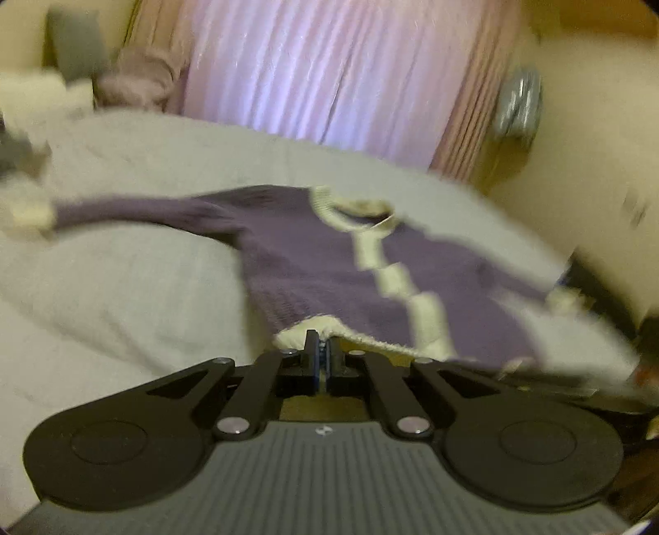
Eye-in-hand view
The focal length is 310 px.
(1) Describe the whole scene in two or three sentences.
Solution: A purple cardigan with cream trim is spread out on a bed with pale bedding, its sleeves stretched to either side. Behind the bed are a curtained window and some cushions. A dark gripper fills the bottom of the view.
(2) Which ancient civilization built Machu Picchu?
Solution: The Inca built Machu Picchu.
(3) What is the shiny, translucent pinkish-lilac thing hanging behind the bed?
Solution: It is a curtain.
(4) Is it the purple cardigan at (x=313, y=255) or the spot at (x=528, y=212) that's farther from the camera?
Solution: The spot at (x=528, y=212).
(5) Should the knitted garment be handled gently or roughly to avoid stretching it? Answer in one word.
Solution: Gently
